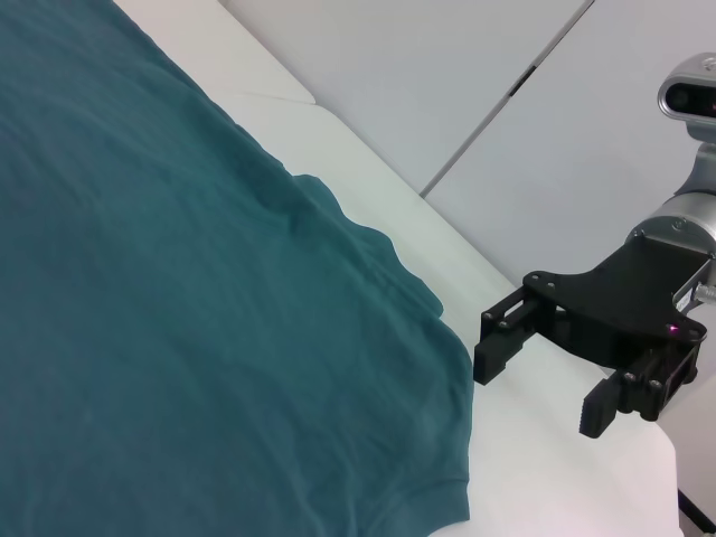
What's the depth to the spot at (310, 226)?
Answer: 54 centimetres.
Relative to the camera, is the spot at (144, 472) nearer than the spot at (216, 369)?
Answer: Yes.
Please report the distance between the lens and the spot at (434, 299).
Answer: 59 centimetres.
